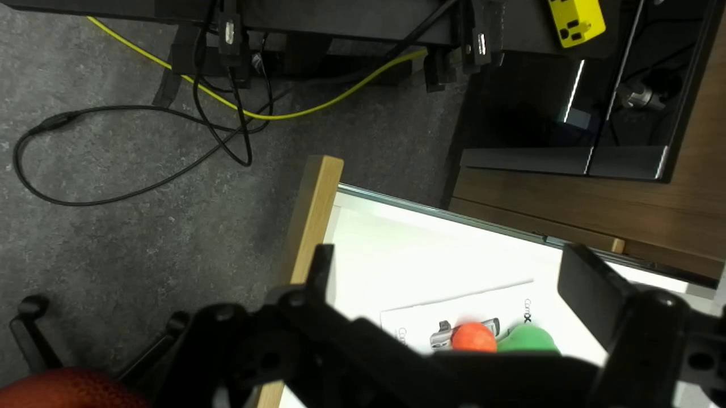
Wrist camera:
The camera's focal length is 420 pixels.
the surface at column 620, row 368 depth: 3.2 in
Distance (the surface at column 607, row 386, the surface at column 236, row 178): 44.7 in
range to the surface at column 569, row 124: 27.4 in
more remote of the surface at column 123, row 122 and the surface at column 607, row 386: the surface at column 123, row 122
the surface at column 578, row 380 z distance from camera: 3.4 in
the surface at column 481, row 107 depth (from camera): 42.8 in
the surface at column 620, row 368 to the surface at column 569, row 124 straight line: 27.6 in
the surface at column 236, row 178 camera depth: 44.7 in
